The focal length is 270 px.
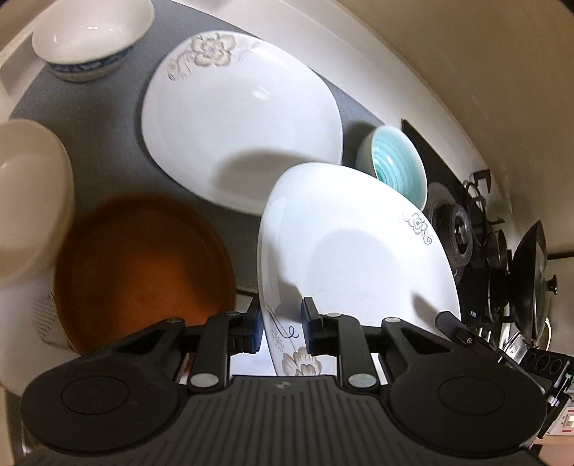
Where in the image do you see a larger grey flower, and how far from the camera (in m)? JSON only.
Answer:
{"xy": [213, 50], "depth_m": 0.223}

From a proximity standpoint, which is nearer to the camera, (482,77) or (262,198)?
(262,198)

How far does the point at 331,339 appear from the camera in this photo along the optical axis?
100 millimetres

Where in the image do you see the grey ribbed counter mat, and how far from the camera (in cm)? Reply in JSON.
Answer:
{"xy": [107, 151], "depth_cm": 18.4}

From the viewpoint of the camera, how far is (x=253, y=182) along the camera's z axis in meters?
0.241

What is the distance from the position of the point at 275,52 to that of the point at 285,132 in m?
0.104

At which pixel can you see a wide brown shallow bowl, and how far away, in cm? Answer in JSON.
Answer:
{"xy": [143, 265], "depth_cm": 19.2}

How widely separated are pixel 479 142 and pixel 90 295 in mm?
766

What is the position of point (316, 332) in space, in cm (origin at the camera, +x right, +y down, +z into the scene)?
(1.3, 3.7, 10.3)

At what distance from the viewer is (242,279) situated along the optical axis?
23.6 centimetres

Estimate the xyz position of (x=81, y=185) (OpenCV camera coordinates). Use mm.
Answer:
(-168, -46, 171)

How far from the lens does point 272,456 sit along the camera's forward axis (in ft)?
0.123

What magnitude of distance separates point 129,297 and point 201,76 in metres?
0.216

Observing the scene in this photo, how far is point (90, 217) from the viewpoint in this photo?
0.568 feet

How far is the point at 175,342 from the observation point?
80 millimetres

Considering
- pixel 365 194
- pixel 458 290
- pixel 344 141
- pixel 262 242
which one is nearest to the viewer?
pixel 262 242

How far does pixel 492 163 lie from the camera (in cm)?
54.3

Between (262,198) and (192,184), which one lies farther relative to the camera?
(262,198)

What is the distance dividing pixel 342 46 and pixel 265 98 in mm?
254

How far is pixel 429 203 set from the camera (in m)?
0.427
